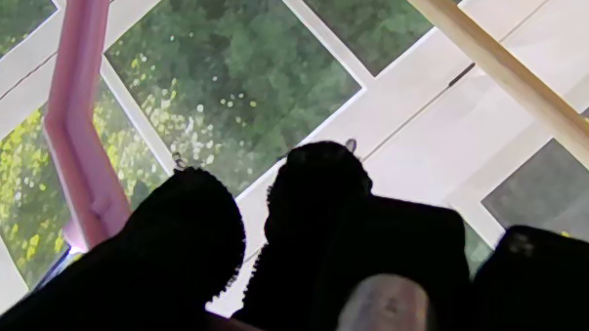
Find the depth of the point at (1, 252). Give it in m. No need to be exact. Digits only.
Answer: 0.53
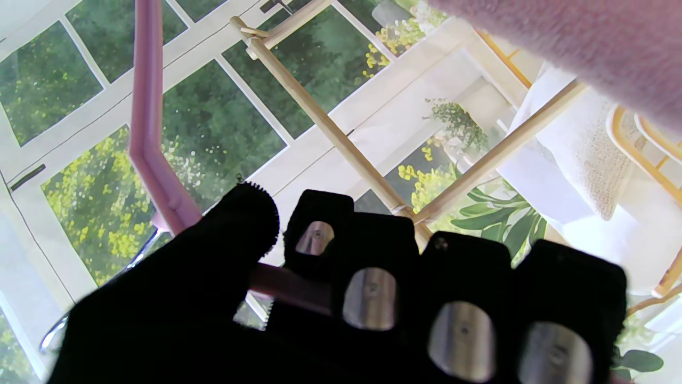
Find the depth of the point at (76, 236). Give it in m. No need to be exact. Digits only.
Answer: 0.47
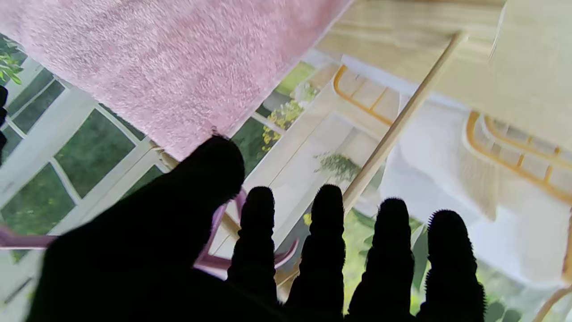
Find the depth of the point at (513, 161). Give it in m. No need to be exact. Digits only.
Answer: 0.39
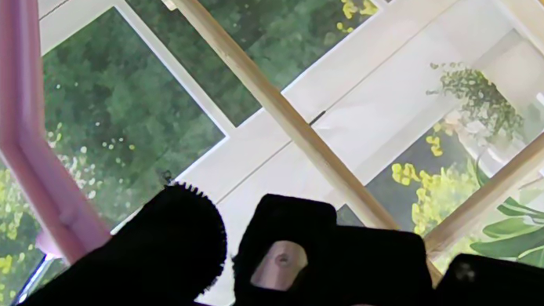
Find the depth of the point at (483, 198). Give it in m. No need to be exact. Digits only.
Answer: 0.24
